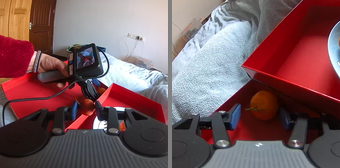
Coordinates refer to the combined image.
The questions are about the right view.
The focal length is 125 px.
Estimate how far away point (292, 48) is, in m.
0.218
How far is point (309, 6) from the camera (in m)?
0.225
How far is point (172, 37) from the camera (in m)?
1.302
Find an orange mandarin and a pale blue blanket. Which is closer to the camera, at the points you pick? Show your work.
Orange mandarin: pixel (264, 104), depth ≈ 14.3 cm
Pale blue blanket: pixel (207, 66), depth ≈ 25.3 cm
Compare the depths: 14.3 < 25.3
Closer to the camera: orange mandarin
